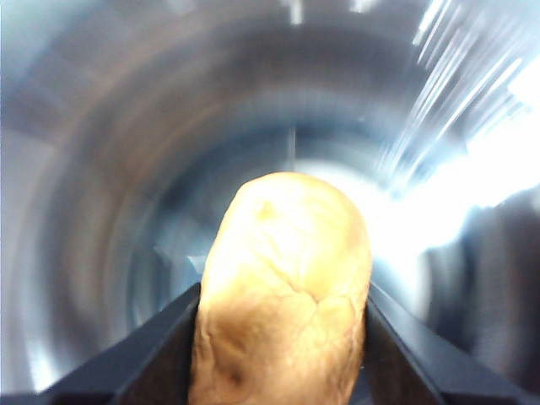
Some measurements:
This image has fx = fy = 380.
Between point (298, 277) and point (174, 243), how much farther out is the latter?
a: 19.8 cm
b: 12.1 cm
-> b
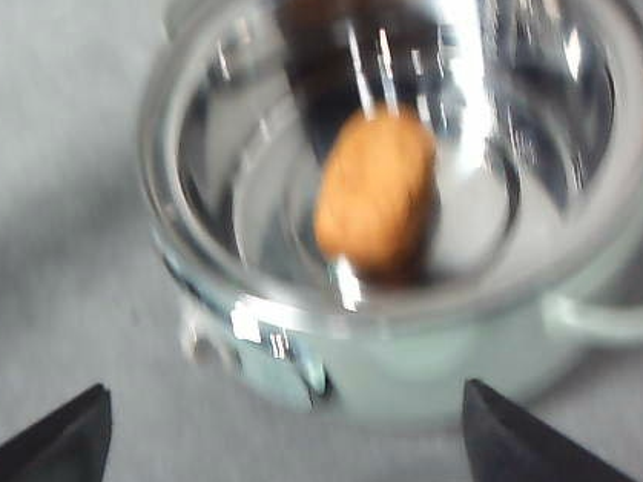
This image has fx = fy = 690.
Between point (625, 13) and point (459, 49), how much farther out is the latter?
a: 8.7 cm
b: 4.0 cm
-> a
